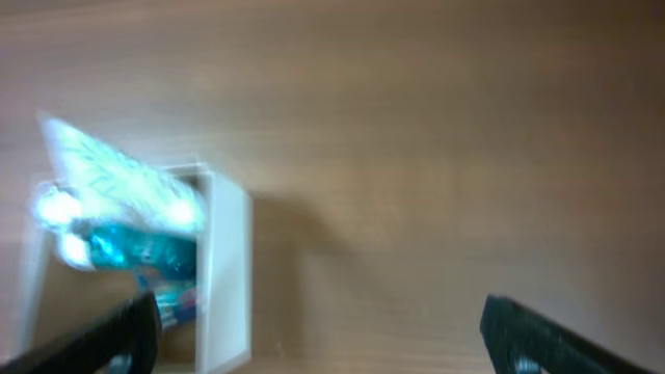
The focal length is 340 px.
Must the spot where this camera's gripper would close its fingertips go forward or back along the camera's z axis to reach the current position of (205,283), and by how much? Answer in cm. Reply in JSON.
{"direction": "forward", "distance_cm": 19.9}

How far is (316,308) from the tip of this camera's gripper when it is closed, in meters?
0.29

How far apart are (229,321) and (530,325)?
11.93 inches

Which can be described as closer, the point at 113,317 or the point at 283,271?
the point at 113,317

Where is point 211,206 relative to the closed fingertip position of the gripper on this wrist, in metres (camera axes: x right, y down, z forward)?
(-0.109, -0.016, 0.218)

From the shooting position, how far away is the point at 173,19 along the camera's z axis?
0.51 m

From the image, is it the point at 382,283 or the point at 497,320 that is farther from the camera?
the point at 382,283

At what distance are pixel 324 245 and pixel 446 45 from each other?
0.979 feet

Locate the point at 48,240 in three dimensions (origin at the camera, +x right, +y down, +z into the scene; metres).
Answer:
(-0.372, 0.072, 0.441)

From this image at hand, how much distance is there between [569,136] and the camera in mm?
379

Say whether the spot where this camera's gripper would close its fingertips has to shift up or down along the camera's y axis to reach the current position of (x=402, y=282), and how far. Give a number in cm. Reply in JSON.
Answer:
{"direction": "down", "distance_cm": 6.9}

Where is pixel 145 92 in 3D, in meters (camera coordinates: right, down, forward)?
(-0.265, -0.134, 0.483)

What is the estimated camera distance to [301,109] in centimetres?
43.8

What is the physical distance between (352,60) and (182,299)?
0.36 metres

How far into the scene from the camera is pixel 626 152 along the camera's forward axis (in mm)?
366

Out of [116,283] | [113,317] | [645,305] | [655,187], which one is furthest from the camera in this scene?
[116,283]

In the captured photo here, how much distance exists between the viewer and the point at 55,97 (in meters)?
0.51

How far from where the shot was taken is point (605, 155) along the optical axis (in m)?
0.37

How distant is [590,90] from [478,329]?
0.30 meters

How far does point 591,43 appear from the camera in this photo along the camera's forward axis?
405 millimetres

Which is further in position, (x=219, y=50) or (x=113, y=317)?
(x=219, y=50)

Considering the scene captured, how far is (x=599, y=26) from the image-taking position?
0.41 metres

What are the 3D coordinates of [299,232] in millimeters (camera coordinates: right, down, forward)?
(-35, 54, 395)

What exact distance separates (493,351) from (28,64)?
72.6 centimetres

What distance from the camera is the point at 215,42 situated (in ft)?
1.60

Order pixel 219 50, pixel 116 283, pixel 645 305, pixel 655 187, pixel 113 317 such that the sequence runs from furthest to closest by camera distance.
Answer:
pixel 219 50 > pixel 116 283 > pixel 655 187 > pixel 645 305 > pixel 113 317

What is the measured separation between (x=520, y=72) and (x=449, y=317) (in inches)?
11.89
